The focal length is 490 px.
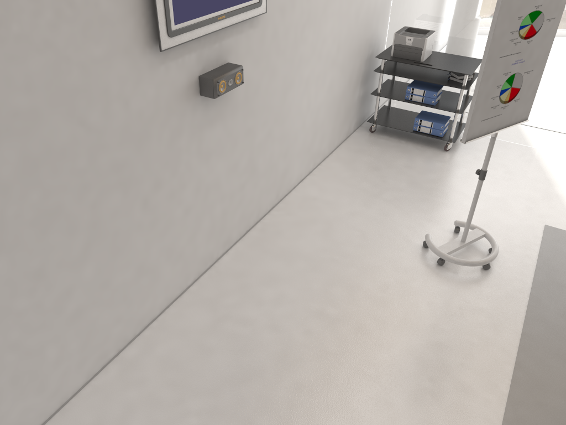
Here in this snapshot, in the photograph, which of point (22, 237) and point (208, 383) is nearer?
point (22, 237)

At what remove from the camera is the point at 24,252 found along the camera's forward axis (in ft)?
7.05

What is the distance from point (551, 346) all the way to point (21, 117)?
10.5 feet

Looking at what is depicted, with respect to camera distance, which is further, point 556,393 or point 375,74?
point 375,74

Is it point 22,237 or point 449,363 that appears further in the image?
point 449,363

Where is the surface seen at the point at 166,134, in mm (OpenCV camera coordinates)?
(-651, -438, 2744)

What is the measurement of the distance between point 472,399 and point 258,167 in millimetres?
2164

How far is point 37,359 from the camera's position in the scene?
2403 mm

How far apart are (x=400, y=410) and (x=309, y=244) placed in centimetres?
151

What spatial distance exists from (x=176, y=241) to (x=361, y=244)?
4.92 ft

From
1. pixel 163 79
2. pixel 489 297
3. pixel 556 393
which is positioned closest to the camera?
pixel 163 79

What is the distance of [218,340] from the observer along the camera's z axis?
10.0ft

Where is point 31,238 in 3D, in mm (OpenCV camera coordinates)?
(-1108, 116, 2157)

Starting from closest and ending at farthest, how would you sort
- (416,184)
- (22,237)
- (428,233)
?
(22,237), (428,233), (416,184)

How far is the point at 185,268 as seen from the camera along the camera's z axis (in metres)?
3.34

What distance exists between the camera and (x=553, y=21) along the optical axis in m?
2.98

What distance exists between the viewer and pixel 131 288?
2.88m

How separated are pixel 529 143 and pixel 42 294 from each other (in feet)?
16.5

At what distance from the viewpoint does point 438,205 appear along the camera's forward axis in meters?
4.38

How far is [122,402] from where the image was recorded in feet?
8.82

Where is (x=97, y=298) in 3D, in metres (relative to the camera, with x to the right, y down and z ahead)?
(-1.00, 0.46, 2.65)

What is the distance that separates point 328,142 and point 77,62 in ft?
10.4

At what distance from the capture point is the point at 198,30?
2634mm
